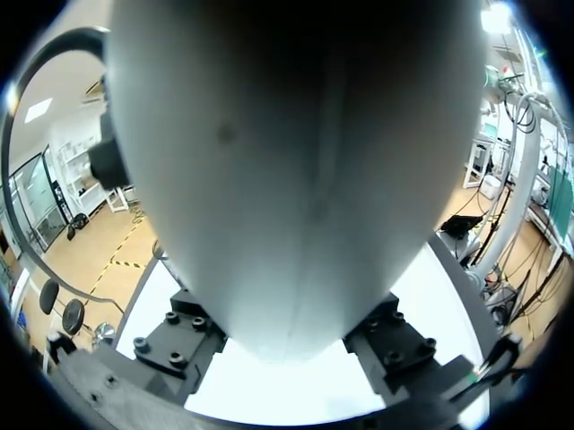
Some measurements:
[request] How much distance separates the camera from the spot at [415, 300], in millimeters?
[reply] It's about 215 millimeters away.
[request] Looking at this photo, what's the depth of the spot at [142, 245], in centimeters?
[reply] I'd say 162.7 centimeters.
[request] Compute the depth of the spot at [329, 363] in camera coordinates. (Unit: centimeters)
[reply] Maybe 17.0 centimeters.
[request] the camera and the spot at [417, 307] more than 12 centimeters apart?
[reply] yes
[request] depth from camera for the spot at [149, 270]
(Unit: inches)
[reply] Depth: 13.0 inches.
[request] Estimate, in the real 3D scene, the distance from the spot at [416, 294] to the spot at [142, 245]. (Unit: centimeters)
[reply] That's roughly 229.5 centimeters.
